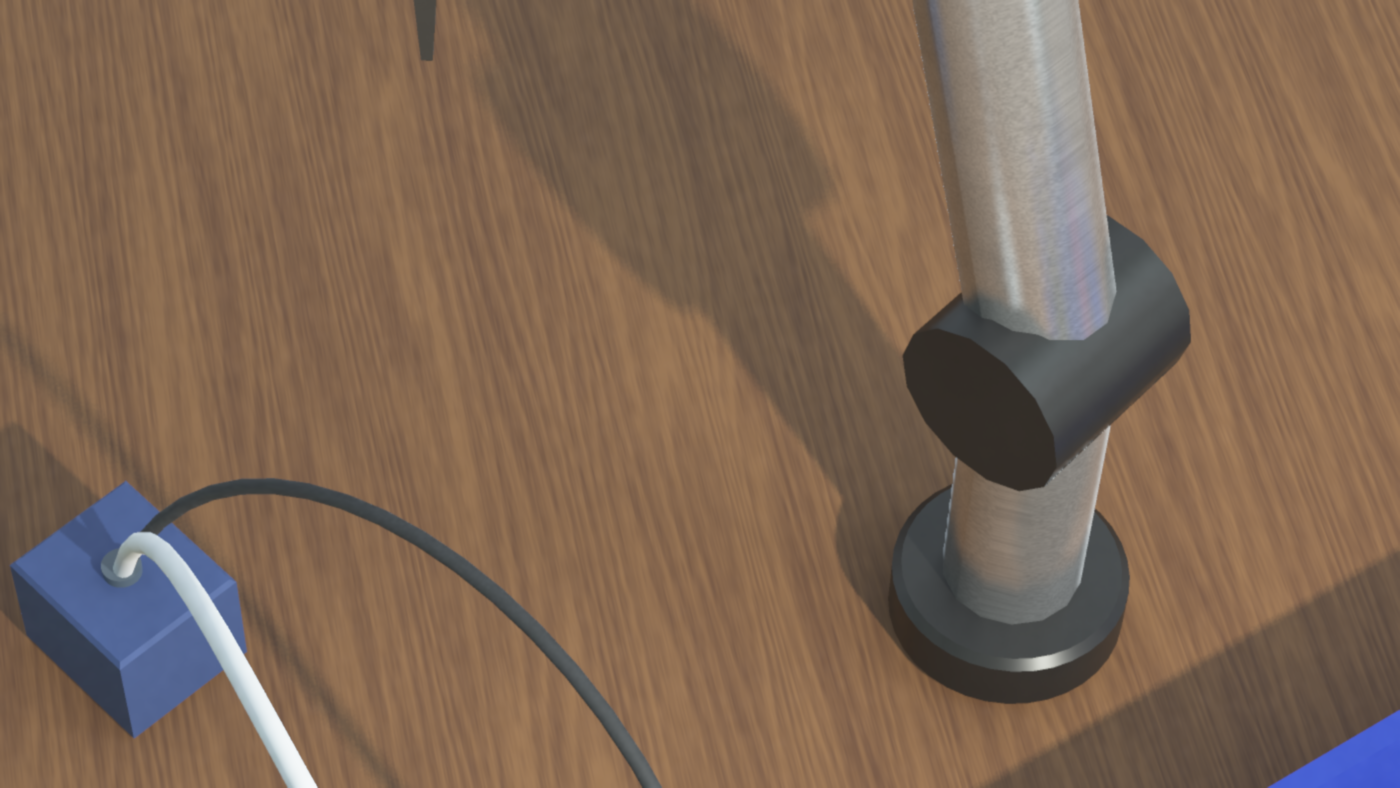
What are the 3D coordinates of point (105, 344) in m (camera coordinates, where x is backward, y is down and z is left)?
(-1.687, -0.024, 0.285)

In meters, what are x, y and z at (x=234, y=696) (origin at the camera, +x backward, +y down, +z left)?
(-1.570, 0.135, 0.208)

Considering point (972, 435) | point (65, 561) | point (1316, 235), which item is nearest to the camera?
point (972, 435)

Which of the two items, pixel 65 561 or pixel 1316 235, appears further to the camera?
pixel 1316 235

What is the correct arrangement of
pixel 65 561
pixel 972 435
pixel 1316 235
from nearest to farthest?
pixel 972 435
pixel 65 561
pixel 1316 235

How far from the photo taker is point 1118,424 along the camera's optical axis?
1671 mm

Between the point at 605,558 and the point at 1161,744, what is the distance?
26.7 cm

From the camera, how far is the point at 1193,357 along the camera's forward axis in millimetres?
1696

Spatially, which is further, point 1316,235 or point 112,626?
point 1316,235

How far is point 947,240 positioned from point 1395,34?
0.913 feet

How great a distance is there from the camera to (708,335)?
169.8cm

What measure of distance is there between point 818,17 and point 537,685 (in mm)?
432

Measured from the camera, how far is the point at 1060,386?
1.403 metres

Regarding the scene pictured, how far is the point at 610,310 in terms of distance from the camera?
170.6cm

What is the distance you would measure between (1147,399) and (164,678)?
19.10 inches

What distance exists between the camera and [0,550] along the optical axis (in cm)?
161.4

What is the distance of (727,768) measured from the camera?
1553 mm

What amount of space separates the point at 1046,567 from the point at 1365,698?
0.558ft

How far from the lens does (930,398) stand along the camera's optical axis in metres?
1.452

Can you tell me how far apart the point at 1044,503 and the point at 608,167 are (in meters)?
0.370

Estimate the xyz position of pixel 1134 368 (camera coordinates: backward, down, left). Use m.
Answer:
(-1.429, -0.010, -0.177)

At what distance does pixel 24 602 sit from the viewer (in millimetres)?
1556
